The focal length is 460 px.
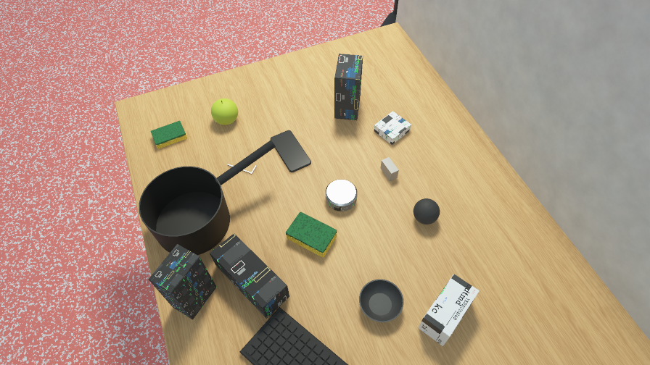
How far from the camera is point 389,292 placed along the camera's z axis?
42.66 inches

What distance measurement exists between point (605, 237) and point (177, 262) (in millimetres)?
949

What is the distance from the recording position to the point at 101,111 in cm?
245.7

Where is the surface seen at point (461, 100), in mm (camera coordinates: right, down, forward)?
(423, -255, 1425)

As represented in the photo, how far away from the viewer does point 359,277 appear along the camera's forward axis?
3.665 ft

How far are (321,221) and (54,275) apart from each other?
54.21 inches

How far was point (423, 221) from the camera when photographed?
115.8 centimetres

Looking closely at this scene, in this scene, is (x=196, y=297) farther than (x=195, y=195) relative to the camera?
No

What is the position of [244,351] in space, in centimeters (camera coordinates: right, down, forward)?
(-17.7, 37.1, 100.9)

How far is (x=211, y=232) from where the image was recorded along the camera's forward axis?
3.645 feet

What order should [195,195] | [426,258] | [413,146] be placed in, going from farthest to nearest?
[413,146] → [195,195] → [426,258]

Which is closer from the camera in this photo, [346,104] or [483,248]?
[483,248]

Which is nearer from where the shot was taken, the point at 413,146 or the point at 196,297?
the point at 196,297

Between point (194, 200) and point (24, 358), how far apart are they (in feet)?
3.70

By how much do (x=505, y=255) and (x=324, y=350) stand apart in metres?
0.51

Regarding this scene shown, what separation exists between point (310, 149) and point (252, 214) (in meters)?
0.26

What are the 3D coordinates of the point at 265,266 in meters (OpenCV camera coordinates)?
(-0.136, 0.194, 1.057)

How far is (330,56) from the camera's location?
1.56 meters

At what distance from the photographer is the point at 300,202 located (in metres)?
1.24

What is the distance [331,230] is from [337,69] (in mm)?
454

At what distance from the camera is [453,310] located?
0.99m

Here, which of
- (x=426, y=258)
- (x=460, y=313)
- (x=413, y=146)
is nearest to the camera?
(x=460, y=313)

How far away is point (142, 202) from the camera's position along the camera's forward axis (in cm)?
112.1
